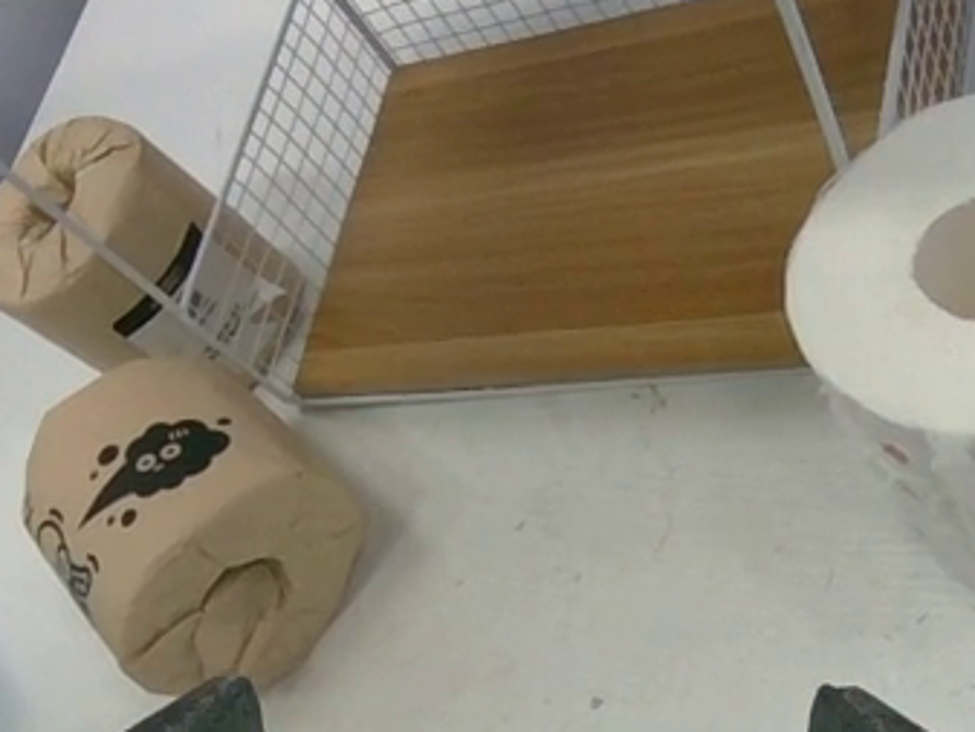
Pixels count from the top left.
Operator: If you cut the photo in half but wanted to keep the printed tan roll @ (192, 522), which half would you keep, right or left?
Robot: left
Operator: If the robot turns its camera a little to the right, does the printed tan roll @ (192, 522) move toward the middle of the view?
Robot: no
